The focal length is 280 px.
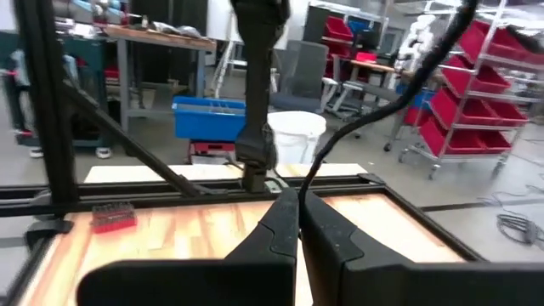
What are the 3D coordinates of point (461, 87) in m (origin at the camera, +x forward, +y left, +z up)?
(2.590, -1.785, 0.632)

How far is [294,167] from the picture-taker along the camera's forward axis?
32.10 inches

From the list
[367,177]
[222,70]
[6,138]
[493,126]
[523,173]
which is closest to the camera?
[367,177]

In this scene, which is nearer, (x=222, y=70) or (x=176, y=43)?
(x=176, y=43)

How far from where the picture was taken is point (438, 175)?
2944 millimetres

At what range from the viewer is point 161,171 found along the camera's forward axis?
0.520 meters

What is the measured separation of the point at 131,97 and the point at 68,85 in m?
2.298

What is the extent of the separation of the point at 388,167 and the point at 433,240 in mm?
2539

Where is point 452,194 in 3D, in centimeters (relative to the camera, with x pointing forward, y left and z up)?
(258.4, -169.8, -37.7)

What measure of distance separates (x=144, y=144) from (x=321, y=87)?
5.949 ft

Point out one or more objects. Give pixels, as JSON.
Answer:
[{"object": "wire", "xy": [312, 173]}]

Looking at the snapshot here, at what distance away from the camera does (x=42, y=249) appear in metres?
0.410

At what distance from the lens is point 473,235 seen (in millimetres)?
1982

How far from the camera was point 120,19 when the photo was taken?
268.1 centimetres

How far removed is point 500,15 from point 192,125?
275.1 cm

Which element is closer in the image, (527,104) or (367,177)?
(367,177)

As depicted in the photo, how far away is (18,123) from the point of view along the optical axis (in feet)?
6.354

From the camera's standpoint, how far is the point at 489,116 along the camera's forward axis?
9.276 ft
